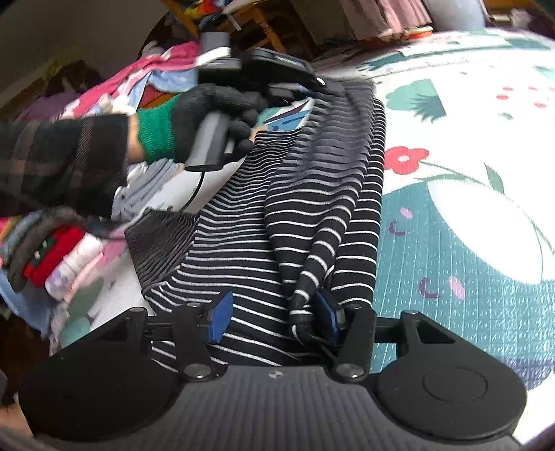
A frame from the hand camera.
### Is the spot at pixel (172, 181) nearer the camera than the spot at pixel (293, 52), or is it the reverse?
spot at pixel (172, 181)

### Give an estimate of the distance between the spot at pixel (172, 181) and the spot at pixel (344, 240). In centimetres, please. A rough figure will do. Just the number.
60

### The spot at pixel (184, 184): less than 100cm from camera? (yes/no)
Yes.

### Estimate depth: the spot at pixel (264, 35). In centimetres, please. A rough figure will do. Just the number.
95

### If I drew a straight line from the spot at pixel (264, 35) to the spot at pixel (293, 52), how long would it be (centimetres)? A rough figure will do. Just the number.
23

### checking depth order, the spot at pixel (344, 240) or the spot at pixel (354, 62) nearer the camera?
spot at pixel (344, 240)

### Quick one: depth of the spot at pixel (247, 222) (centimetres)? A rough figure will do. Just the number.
27

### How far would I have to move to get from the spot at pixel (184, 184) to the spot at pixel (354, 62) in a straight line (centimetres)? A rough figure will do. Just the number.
71

